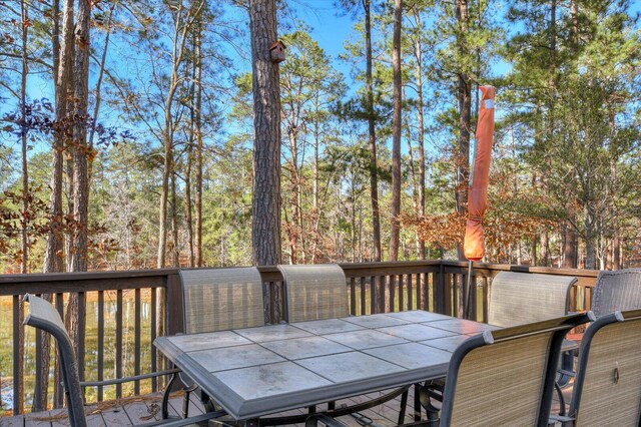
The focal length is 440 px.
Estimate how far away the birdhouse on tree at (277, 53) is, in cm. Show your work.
Opposite edges: (277, 40), (277, 63)
True size ≈ 24.6 cm
Apparent size = 63 - 40 = 23 px
Distance from the camera = focal length * true size / apparent size = 440 * 24.6 / 23 = 470.6 cm
